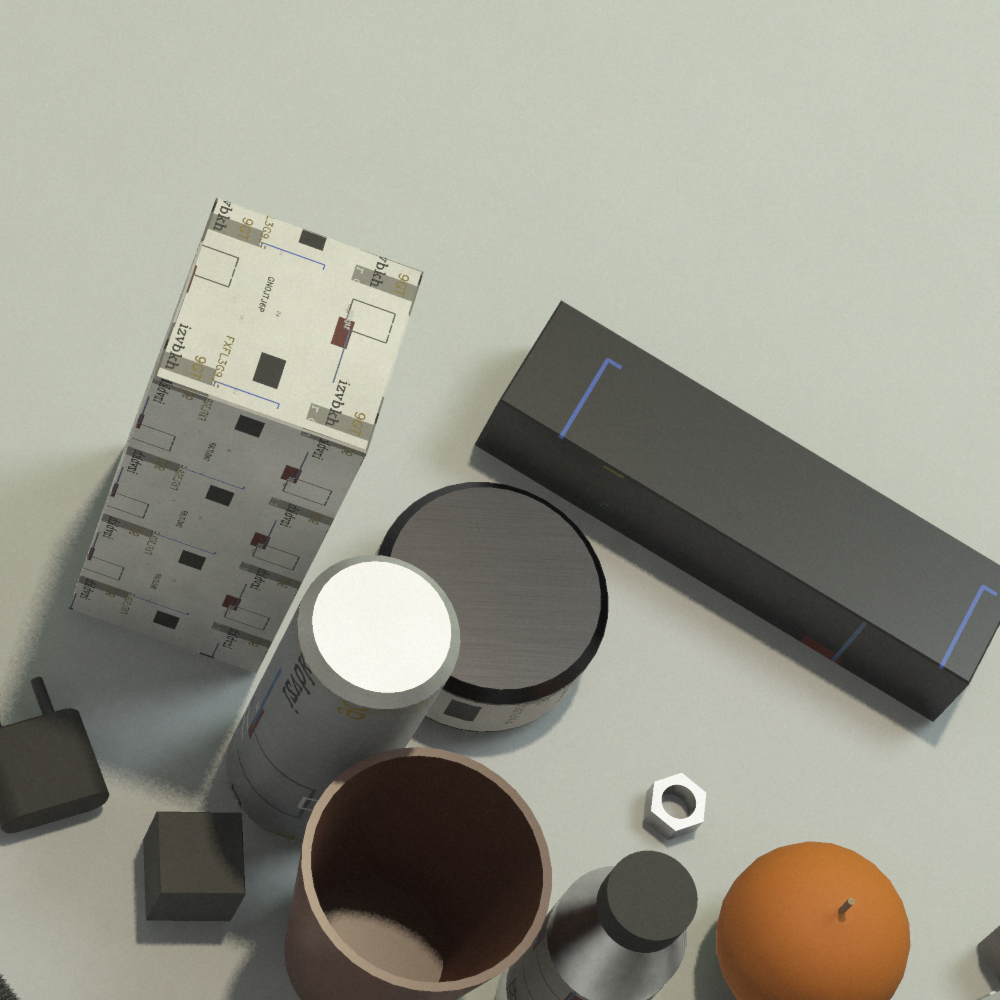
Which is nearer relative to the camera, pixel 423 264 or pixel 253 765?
pixel 253 765

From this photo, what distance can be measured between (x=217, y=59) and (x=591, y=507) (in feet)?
0.737

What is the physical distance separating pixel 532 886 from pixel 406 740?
0.063m

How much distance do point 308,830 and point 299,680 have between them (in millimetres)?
49

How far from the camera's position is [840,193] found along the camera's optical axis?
147.2cm

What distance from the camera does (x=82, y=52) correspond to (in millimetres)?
1414

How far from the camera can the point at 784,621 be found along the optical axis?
137.8 centimetres

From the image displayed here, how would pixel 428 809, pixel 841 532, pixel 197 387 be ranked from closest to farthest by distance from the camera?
pixel 197 387
pixel 428 809
pixel 841 532

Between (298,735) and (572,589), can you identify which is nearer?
(298,735)

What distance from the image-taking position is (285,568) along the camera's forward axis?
124.9cm

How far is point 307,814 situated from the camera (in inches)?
50.26

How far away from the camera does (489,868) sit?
1.258 meters

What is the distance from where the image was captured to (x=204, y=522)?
1.234m

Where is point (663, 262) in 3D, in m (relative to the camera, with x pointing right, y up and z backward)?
(0.062, 0.090, -1.439)

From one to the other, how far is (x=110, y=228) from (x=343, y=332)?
23.1 centimetres

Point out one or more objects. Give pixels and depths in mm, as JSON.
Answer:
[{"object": "nut", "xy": [685, 793], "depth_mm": 1342}]

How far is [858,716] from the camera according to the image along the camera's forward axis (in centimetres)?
137.8

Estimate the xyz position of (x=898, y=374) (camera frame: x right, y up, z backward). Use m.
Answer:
(0.152, 0.048, -1.444)
